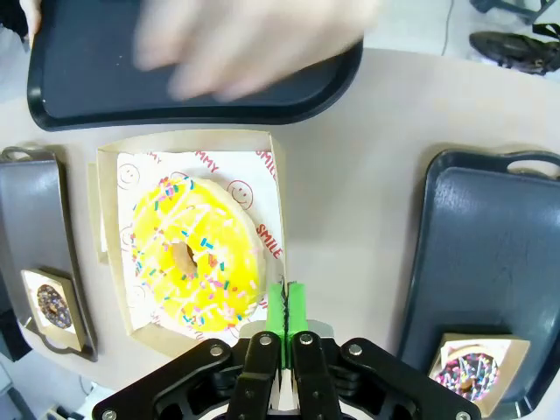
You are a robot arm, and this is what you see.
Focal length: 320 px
In this image, the depth of pixel 406,192 is roughly 32 cm.
In this image, the depth of pixel 57,140 is roughly 40 cm.
In this image, the depth of pixel 414,332 is roughly 35 cm.
In this image, the depth of pixel 53,404 is roughly 225 cm.
In this image, the depth of pixel 73,244 is roughly 44 cm.
In this image, the depth of pixel 39,370 is roughly 212 cm.
